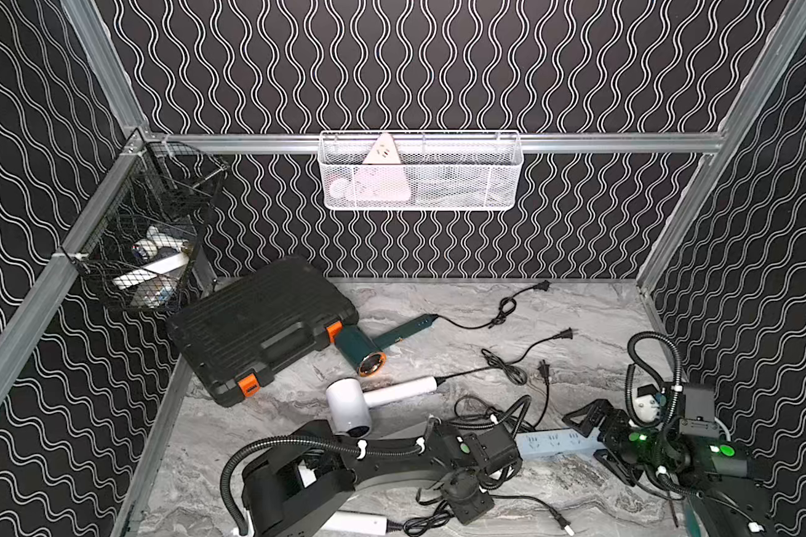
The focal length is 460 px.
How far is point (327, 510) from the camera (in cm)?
47.4
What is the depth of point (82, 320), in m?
0.793
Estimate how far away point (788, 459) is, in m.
0.789
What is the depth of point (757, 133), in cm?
88.1
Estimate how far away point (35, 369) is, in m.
0.685
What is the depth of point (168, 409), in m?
1.037
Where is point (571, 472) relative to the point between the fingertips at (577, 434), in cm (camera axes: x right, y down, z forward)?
2.7, 9.7, 10.3
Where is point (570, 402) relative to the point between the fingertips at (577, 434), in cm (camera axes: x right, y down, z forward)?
6.1, -2.3, 20.2
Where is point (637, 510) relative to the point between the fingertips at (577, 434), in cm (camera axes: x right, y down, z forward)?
13.4, 15.6, 5.9
